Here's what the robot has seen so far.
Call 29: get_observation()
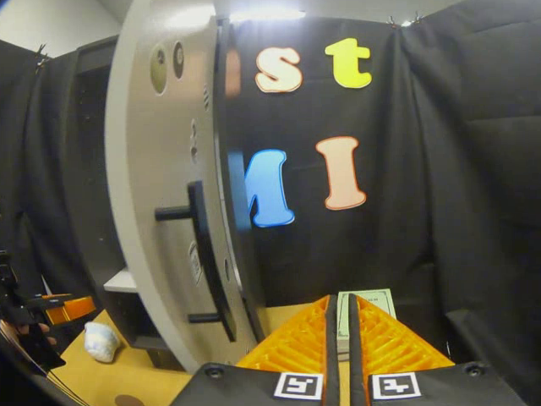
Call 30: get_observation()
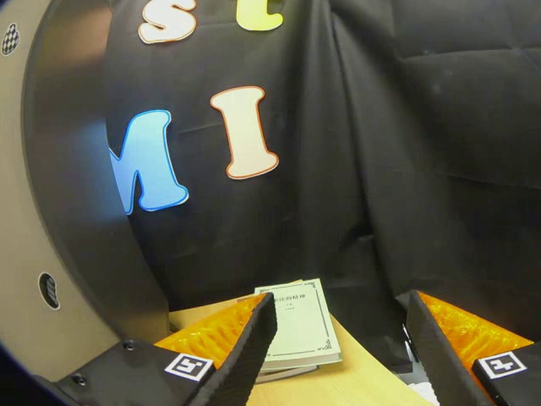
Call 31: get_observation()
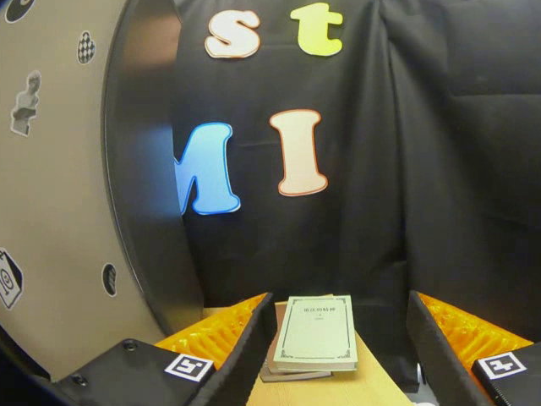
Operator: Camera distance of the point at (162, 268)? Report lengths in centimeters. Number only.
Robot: 43.3
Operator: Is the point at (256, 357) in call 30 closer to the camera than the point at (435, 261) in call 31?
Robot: Yes
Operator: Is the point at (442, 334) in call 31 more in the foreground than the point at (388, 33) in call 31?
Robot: Yes
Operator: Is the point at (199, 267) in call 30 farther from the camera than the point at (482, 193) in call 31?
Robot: Yes
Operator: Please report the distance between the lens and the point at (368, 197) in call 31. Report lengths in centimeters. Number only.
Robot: 86.7
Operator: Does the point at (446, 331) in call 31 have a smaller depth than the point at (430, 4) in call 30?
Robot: Yes
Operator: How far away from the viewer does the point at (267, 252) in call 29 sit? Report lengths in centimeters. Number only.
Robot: 97.1
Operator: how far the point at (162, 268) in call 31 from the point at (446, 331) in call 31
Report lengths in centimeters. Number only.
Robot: 43.8
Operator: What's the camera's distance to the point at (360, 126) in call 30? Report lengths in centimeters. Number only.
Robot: 73.1
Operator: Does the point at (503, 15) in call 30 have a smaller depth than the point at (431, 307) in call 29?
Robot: Yes
